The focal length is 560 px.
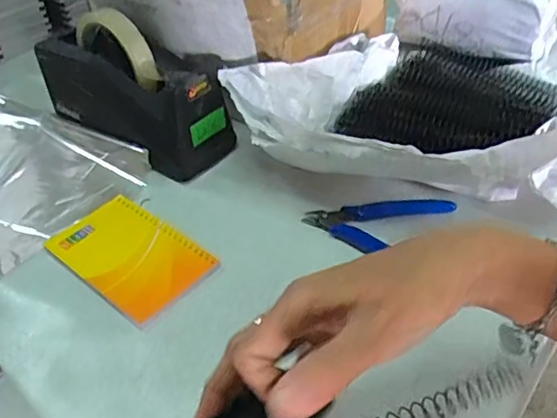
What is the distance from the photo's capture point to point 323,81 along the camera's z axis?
0.539 meters

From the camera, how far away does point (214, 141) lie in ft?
1.787

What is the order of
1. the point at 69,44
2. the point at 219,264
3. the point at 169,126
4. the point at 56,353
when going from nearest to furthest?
1. the point at 56,353
2. the point at 219,264
3. the point at 169,126
4. the point at 69,44

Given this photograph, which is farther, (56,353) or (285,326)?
(56,353)

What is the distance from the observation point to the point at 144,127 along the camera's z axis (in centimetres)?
52.2

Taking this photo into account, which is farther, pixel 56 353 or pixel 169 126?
pixel 169 126

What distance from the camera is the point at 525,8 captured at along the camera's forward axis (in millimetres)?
600

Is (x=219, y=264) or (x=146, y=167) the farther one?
(x=146, y=167)

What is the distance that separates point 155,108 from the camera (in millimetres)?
503

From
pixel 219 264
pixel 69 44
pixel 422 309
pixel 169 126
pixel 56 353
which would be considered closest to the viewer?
pixel 422 309

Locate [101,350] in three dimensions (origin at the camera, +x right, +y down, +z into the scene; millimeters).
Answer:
(-124, 99, 390)

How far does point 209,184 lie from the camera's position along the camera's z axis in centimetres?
52.2

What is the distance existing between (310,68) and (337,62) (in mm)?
32

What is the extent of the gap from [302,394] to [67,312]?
251 mm

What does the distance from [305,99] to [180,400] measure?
305 millimetres

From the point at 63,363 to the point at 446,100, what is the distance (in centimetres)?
42.8

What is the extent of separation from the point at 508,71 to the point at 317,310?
473 mm

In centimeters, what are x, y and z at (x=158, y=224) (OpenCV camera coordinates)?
(-10.3, 1.3, 47.7)

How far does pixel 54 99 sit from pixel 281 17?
0.282 metres

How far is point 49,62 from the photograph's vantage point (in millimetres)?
568

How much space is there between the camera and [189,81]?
1.620 ft

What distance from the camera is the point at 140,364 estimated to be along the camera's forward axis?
1.247ft

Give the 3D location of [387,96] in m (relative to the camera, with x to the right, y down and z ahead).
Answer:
(0.112, -0.116, 0.573)
